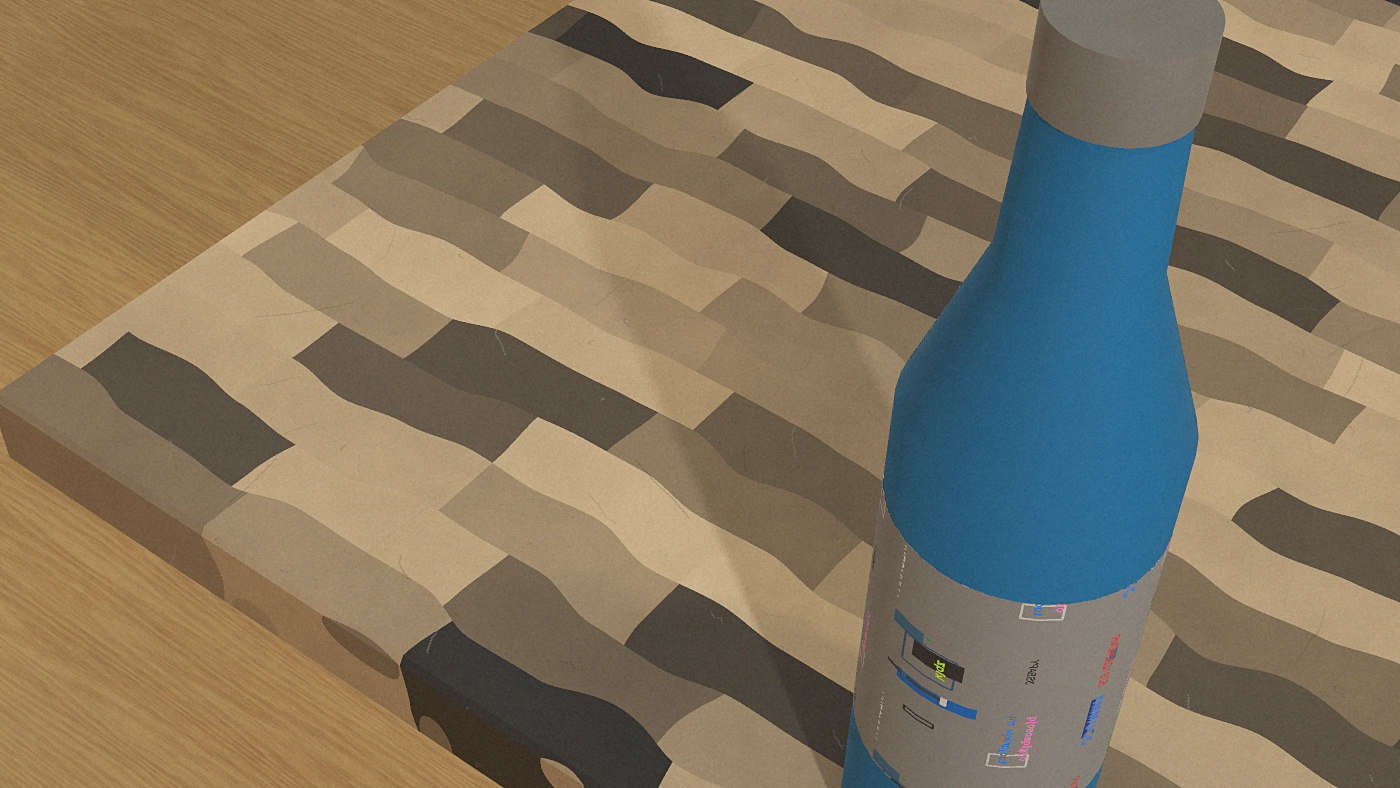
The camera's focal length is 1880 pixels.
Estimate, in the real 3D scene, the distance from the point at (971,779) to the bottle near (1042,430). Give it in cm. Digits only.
10.2
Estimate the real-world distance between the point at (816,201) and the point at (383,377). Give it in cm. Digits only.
16.4
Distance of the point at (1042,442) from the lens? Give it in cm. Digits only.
34.4
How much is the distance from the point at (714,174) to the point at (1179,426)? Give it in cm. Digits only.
31.9
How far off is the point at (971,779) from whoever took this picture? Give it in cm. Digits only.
40.9
